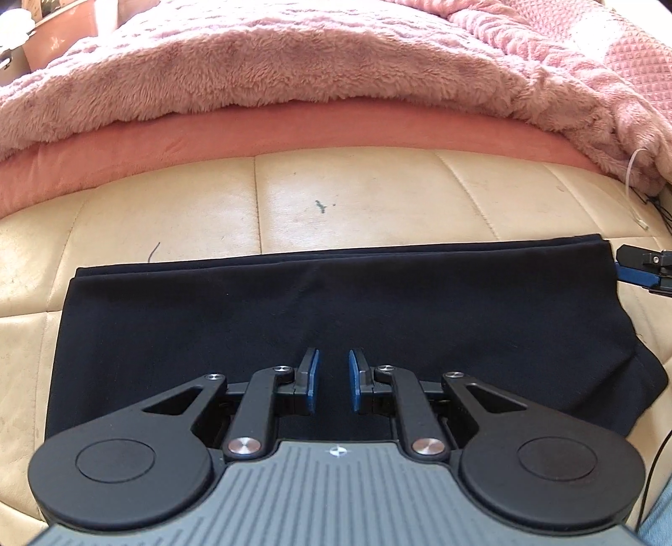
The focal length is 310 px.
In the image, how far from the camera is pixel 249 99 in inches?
11.68

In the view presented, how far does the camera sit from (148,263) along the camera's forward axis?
200mm

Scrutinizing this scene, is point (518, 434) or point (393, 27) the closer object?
point (518, 434)

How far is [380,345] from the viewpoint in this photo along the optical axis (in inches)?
7.09

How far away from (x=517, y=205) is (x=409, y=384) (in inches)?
11.31

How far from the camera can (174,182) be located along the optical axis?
0.269 meters

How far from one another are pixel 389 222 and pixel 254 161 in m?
0.150

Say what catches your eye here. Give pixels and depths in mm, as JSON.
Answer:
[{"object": "black pants", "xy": [336, 311], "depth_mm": 191}, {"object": "cream leather cushion", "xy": [336, 202], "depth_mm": 263}, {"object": "pink sheet", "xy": [294, 126], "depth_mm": 313}, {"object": "fluffy pink blanket", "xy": [294, 67], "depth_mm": 288}]

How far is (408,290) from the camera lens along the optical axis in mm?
202

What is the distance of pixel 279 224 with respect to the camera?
0.798 ft

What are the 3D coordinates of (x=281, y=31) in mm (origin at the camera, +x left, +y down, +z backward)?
(62, -282, -267)

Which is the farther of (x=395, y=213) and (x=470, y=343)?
(x=395, y=213)

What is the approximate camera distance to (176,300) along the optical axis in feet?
0.613

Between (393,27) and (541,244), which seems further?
(393,27)

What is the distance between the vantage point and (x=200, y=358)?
0.169 meters

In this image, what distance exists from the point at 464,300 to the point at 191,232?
214 mm

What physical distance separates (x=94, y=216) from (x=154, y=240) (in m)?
0.097

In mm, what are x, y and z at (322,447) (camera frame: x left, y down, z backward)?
(3, 38, -64)
